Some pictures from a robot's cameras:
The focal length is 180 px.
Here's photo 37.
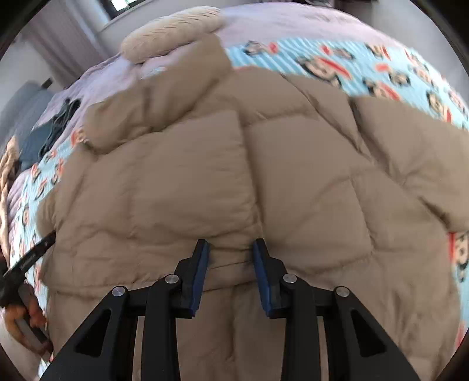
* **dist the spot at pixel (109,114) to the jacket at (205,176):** 17.1cm
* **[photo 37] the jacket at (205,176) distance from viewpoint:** 12.3cm
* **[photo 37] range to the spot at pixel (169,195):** 12.3cm
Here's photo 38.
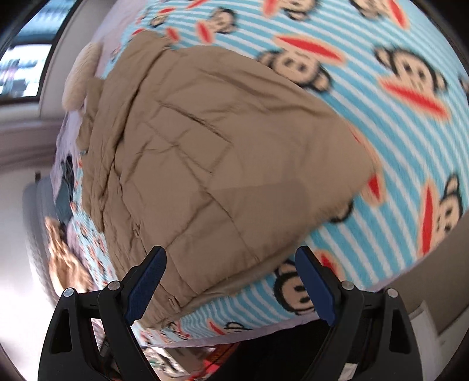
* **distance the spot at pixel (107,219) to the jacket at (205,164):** 35.9cm
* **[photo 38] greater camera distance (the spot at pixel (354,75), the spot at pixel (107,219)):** The spot at pixel (107,219)
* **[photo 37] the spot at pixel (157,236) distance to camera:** 12.2cm
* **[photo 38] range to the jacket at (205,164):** 16.6cm
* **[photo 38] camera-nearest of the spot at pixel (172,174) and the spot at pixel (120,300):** The spot at pixel (120,300)
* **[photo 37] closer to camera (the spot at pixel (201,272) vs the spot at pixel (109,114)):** The spot at pixel (201,272)
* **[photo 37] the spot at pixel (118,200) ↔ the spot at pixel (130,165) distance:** 3.7cm
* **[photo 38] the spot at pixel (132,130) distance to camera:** 24.7cm
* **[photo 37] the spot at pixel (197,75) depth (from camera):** 14.8cm
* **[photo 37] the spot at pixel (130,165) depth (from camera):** 15.2cm
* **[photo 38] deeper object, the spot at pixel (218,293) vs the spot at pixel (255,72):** The spot at pixel (218,293)
